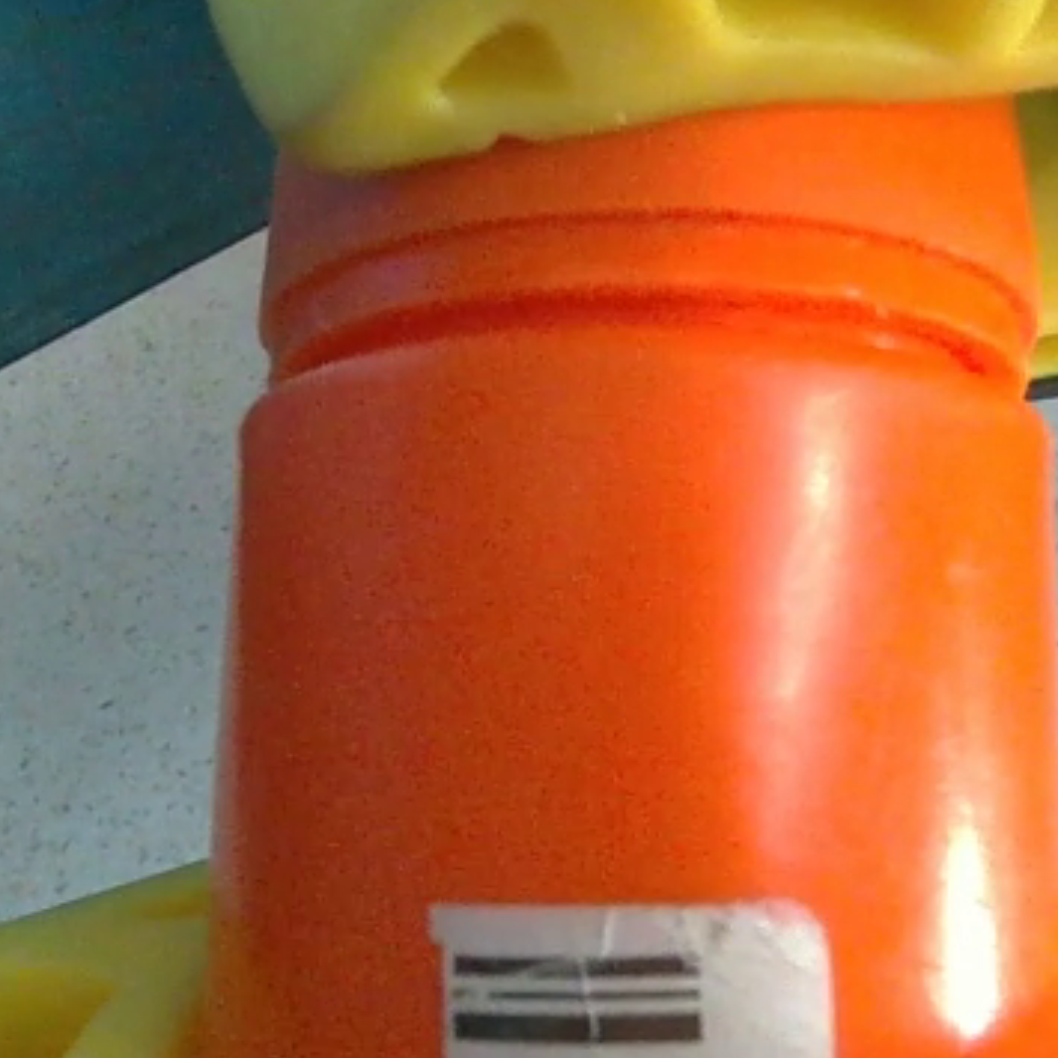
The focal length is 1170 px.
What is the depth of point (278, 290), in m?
0.06
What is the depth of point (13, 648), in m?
0.39
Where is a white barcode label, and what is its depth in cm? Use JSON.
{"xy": [636, 1056], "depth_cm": 5.0}
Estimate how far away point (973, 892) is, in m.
0.06
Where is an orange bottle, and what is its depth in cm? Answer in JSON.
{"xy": [645, 880], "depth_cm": 5.0}
